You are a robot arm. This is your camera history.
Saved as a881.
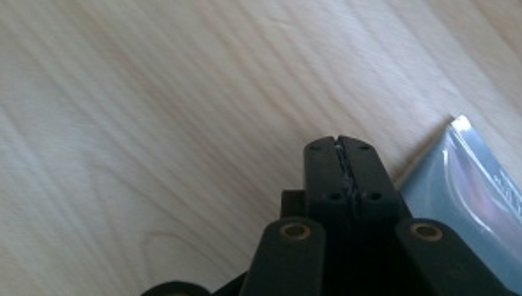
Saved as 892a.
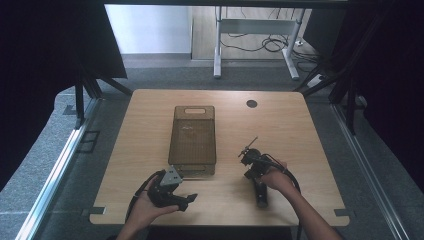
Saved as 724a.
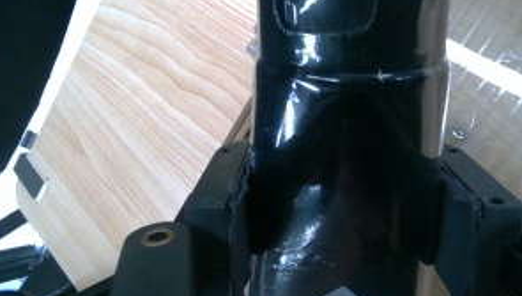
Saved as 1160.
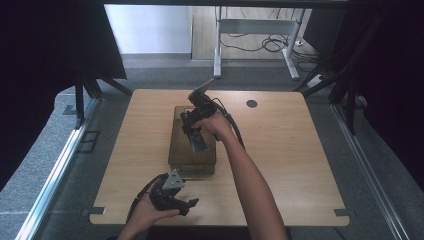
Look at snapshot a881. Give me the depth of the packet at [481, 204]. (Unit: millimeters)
90 mm.
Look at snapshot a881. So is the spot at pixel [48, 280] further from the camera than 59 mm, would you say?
Yes.
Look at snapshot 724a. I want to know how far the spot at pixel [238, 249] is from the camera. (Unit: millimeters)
78 mm.
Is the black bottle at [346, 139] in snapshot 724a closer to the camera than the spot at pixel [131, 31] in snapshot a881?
Yes.
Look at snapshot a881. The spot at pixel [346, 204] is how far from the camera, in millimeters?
74 mm.
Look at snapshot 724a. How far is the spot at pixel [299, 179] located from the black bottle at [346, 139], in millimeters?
12 mm.
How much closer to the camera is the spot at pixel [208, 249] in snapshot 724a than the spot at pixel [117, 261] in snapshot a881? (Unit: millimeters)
54 mm.
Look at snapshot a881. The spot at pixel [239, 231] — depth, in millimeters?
122 mm.
